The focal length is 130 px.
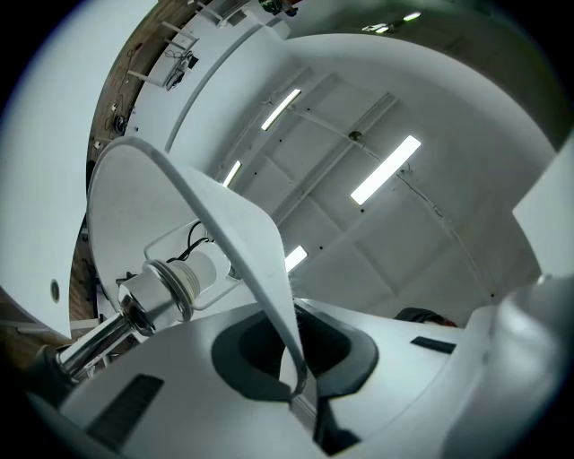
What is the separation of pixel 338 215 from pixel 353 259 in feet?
2.843

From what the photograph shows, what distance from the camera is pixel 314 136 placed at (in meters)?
2.599

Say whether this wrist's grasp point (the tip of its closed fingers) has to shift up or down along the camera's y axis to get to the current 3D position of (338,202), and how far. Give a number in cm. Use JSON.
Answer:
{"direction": "up", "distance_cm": 58.9}

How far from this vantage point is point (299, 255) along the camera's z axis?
6.372 feet

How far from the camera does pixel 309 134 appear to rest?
2.650 metres

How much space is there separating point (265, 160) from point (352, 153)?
7.015 feet

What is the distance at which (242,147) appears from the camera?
134.48 inches

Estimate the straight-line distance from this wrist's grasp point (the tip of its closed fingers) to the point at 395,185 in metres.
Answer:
2.690

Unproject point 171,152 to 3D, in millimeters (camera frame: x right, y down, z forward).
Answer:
(-3188, -2132, 2710)

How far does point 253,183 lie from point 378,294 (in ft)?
12.618

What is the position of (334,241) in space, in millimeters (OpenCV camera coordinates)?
(853, 206, 2465)

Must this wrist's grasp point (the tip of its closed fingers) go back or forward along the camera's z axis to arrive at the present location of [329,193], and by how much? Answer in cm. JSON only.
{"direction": "forward", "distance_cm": 239.4}

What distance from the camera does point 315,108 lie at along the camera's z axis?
2595 millimetres

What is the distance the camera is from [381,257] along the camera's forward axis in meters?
2.107

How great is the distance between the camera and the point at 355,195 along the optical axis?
154.2cm

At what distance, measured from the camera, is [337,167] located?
2.422 meters

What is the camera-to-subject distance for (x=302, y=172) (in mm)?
2658

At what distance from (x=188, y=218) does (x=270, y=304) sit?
424.2 cm

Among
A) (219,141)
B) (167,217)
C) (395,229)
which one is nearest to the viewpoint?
(395,229)

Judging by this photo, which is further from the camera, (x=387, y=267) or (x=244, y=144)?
(x=244, y=144)

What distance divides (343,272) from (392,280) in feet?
2.998

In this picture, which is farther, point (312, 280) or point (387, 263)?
point (312, 280)

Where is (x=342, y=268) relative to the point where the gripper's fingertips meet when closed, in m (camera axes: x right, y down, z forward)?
(1.017, 0.673, 2.338)

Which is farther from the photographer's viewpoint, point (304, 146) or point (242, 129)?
point (242, 129)

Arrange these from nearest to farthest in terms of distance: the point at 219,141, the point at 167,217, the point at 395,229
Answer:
1. the point at 395,229
2. the point at 167,217
3. the point at 219,141

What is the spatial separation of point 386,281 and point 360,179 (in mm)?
1904

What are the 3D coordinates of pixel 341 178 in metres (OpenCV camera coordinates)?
(0.999, -0.987, 2.387)
